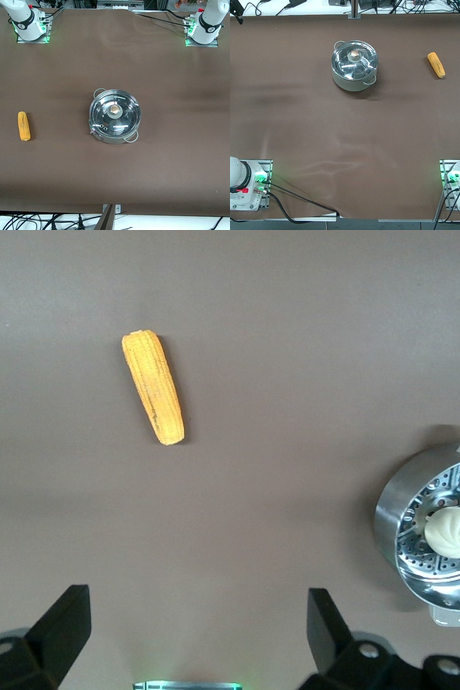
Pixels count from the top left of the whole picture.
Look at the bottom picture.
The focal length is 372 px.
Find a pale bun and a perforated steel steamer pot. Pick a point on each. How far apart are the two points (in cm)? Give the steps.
Pale bun: at (452, 532), depth ≈ 53.6 cm
Perforated steel steamer pot: at (392, 518), depth ≈ 51.8 cm
Difference in the image plane ≈ 10.0 cm
Depth difference = 53.6 - 51.8 = 1.8 cm
Distance = √(difference in the image plane² + depth difference²) = √(10.0² + 1.8²) = 10.2 cm
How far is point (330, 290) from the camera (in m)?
0.493
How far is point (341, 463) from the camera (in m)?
0.557
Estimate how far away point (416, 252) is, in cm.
48.1
